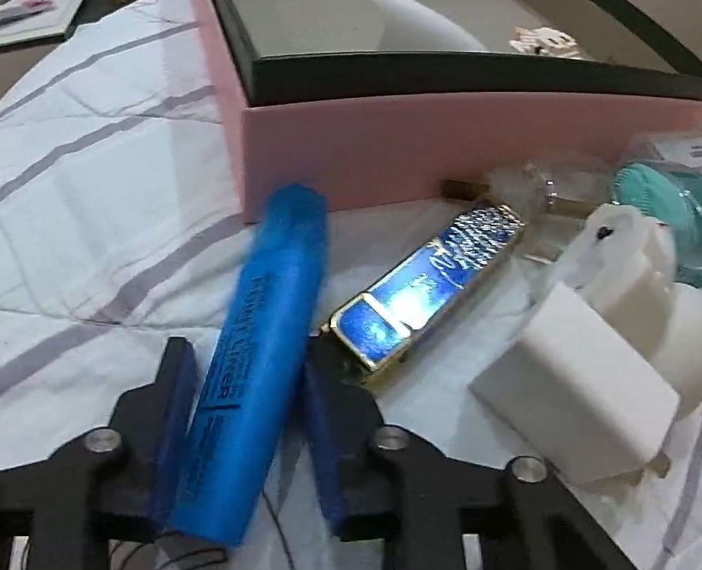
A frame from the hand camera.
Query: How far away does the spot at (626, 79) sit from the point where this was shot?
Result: 15.5 centimetres
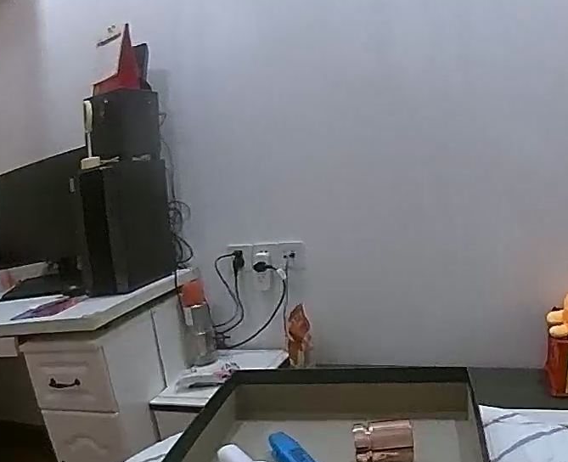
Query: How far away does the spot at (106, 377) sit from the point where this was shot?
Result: 123.9 centimetres
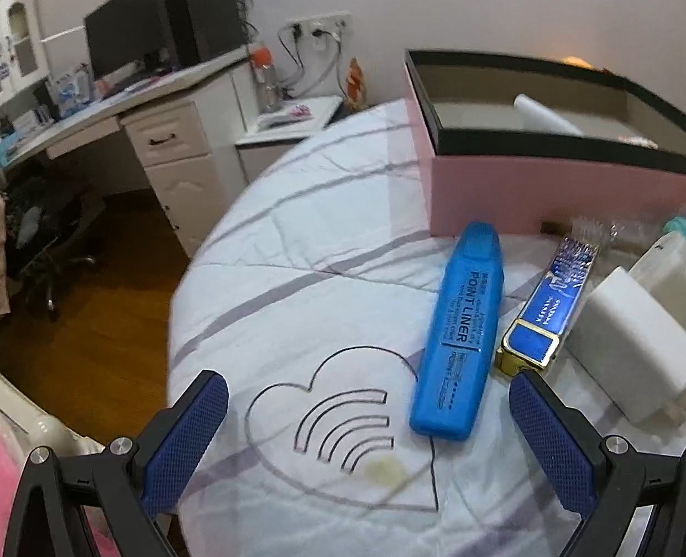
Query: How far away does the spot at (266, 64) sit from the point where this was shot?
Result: 105.3 centimetres
